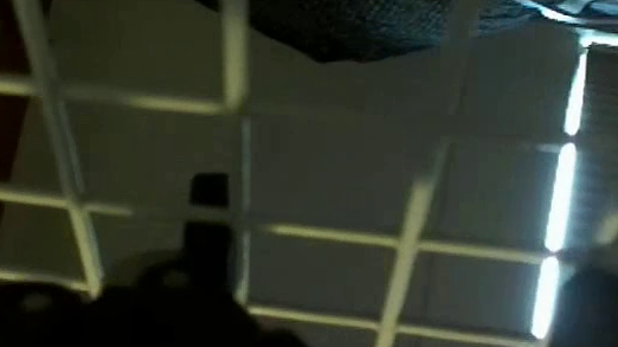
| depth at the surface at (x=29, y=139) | 1.22 meters. |
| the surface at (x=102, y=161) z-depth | 1.23 meters. |
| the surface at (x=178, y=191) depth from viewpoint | 1.21 meters. |
